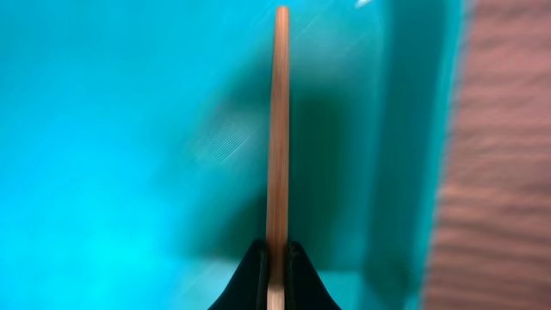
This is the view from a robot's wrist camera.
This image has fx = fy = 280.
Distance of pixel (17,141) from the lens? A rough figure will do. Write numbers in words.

Ten centimetres.

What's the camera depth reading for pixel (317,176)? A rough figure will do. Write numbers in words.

Nine centimetres.

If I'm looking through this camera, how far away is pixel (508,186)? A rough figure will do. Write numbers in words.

Nine centimetres.

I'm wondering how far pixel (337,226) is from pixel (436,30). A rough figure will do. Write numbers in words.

Six centimetres.

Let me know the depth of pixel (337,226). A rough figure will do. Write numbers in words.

Ten centimetres.

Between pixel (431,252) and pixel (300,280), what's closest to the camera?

Pixel (300,280).

